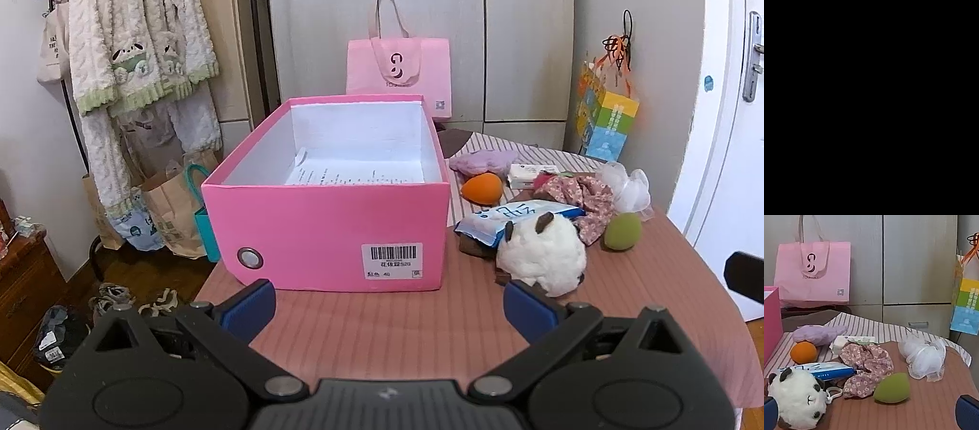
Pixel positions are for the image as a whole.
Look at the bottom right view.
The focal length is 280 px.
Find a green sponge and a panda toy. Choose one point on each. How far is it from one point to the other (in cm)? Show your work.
Green sponge: at (893, 388), depth: about 38.0 cm
Panda toy: at (799, 399), depth: about 30.8 cm
Difference in the image plane: about 11.3 cm
Depth difference = 38.0 - 30.8 = 7.2 cm
Straight-line distance = sqrt(difference in the image plane^2 + depth difference^2) = sqrt(11.3^2 + 7.2^2) = 13.4 cm
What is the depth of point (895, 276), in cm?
125.0
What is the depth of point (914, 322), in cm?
135.1
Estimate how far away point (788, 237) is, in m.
1.144
